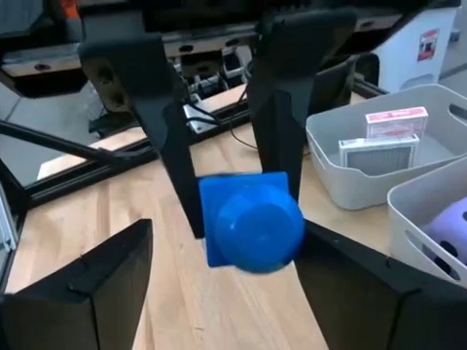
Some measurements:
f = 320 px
Figure out the distance from the fingertips to the purple die at pixel <466, 228>. Answer in centimetres.
Answer:
About 27.8 cm.
Figure out the distance from the fingertips to the grey bin at pixel <356, 189>. Answer in centimetres.
Answer:
About 34.0 cm.
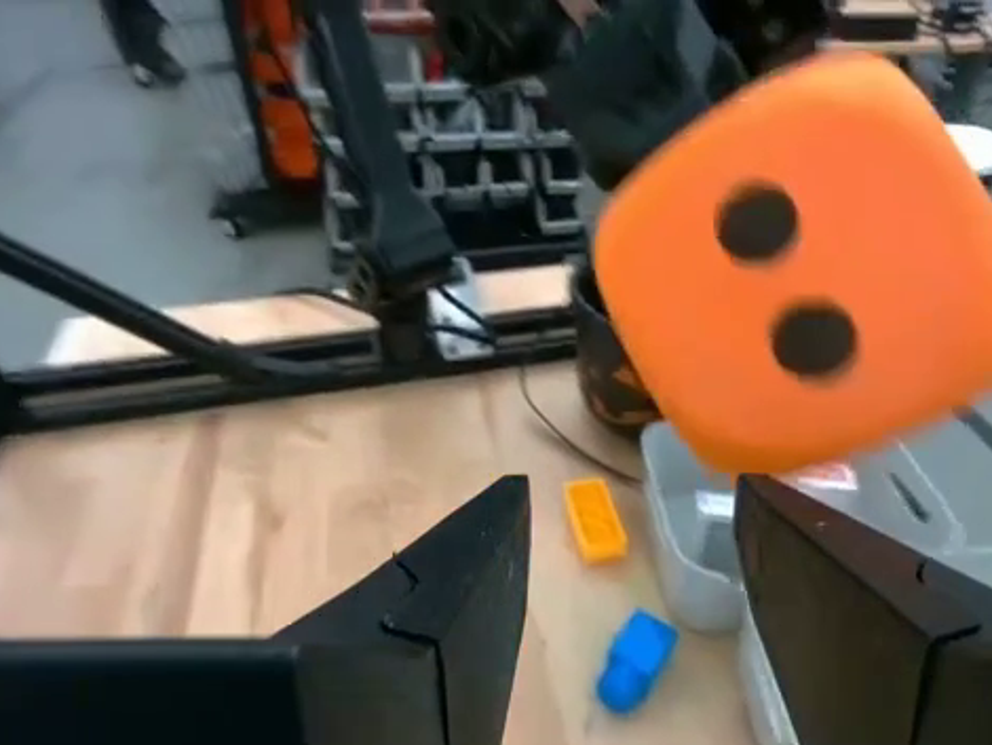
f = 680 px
Figure out the distance from the fingertips to the orange die. Answer in centimetres.
Answer:
About 6.8 cm.
